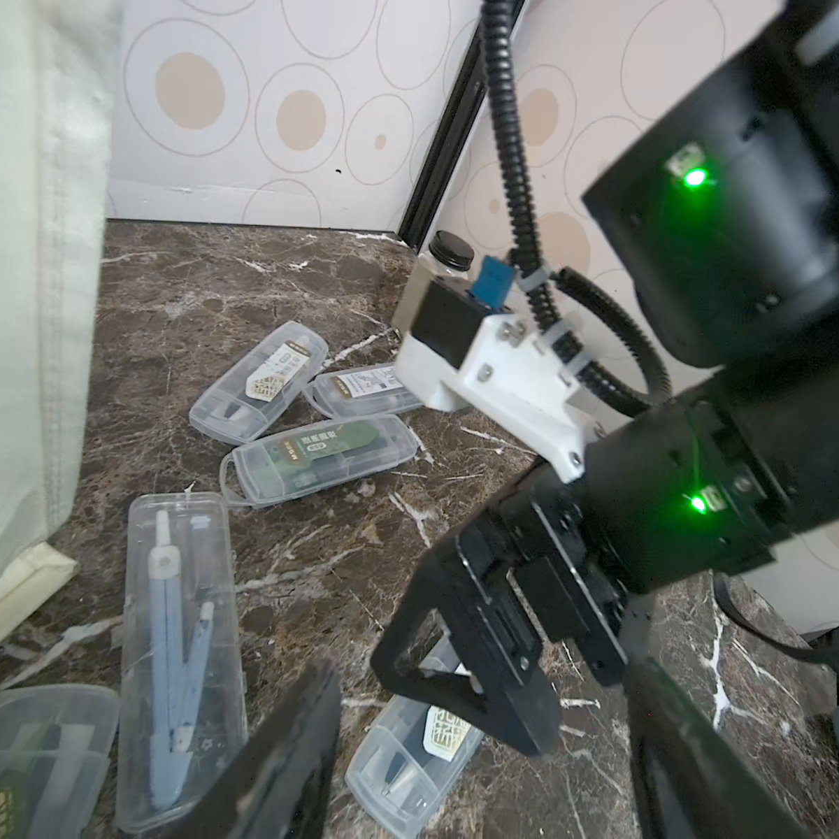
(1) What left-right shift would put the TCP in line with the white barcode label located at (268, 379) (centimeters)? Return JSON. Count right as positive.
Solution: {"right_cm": -15.1}
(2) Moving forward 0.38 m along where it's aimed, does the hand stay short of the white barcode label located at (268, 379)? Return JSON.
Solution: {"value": false}
